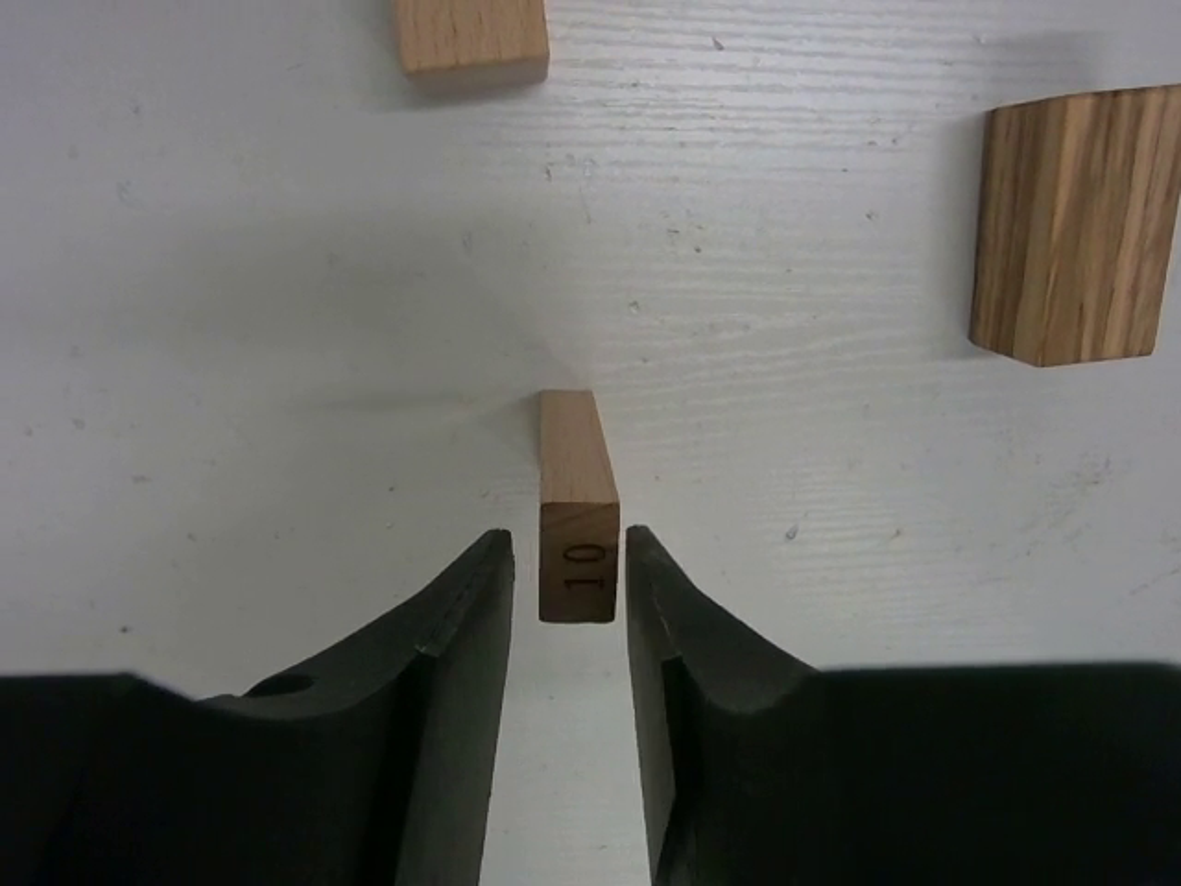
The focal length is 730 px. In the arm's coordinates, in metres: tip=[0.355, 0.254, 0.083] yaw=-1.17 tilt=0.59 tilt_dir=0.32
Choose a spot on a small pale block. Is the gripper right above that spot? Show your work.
Small pale block: at (493, 41)
Going straight down, the gripper lands at: (568, 542)
Error right in the image ≈ -0.012 m
Error up in the image ≈ 0.097 m
Image right, in the arm's axes = (cos(yaw), sin(yaw)) = (cos(-1.17), sin(-1.17)) = (0.390, -0.921)
Image up, in the arm's axes = (-sin(yaw), cos(yaw)) = (0.921, 0.390)
Move = error right * image right + error up * image up = -0.012 * (0.390, -0.921) + 0.097 * (0.921, 0.390) = (0.085, 0.049) m
New position = tip + move = (0.355, 0.254) + (0.085, 0.049) = (0.440, 0.303) m
Length of the move = sqrt(0.085^2 + 0.049^2) = 0.098 m
Lined up (within 0.02 m)? 0.098 >= 0.02, so no
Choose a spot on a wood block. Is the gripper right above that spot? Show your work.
Wood block: at (1080, 185)
Going straight down, the gripper lands at: (568, 542)
Error right in the image ≈ 0.114 m
Error up in the image ≈ 0.070 m
Image right, in the arm's axes = (cos(yaw), sin(yaw)) = (cos(-1.17), sin(-1.17)) = (0.390, -0.921)
Image up, in the arm's axes = (-sin(yaw), cos(yaw)) = (0.921, 0.390)
Move = error right * image right + error up * image up = 0.114 * (0.390, -0.921) + 0.070 * (0.921, 0.390) = (0.109, -0.078) m
New position = tip + move = (0.355, 0.254) + (0.109, -0.078) = (0.464, 0.176) m
Length of the move = sqrt(0.109^2 + (-0.078)^2) = 0.134 m
Lined up (within 0.02 m)? 0.134 >= 0.02, so no
